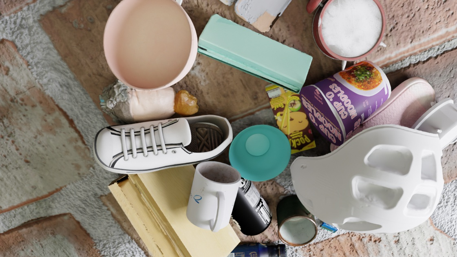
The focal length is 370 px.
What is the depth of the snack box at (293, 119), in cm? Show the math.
Edge pixels: (273, 84), (296, 152)
Real span parallel to the image plane ≈ 14.0 cm
Apparent span = √((296 - 273)² + (152 - 84)²) = 72 px
Depth = focal length × real span / apparent span = 370 × 14.0 / 72 = 71.9 cm
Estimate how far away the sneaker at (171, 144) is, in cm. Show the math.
Edge pixels: (93, 152), (233, 135)
Real span parallel to the image plane ≈ 24.5 cm
Apparent span = √((233 - 93)² + (152 - 135)²) = 141 px
Depth = focal length × real span / apparent span = 370 × 24.5 / 141 = 64.3 cm
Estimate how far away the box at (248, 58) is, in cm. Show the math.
Edge pixels: (202, 31), (307, 77)
Real span parallel to the image plane ≈ 19.6 cm
Apparent span = √((307 - 202)² + (77 - 31)²) = 115 px
Depth = focal length × real span / apparent span = 370 × 19.6 / 115 = 63.1 cm
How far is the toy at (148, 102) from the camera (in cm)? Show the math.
Edge pixels: (99, 98), (197, 111)
Real span parallel to the image plane ≈ 18.0 cm
Apparent span = √((197 - 99)² + (111 - 98)²) = 99 px
Depth = focal length × real span / apparent span = 370 × 18.0 / 99 = 67.3 cm
